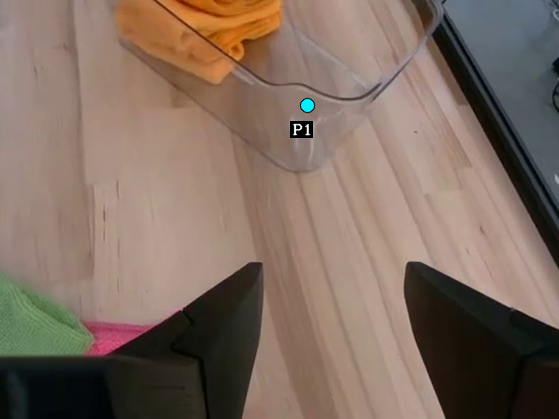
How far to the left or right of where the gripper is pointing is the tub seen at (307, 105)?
left 8 mm

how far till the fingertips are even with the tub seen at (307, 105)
282 mm

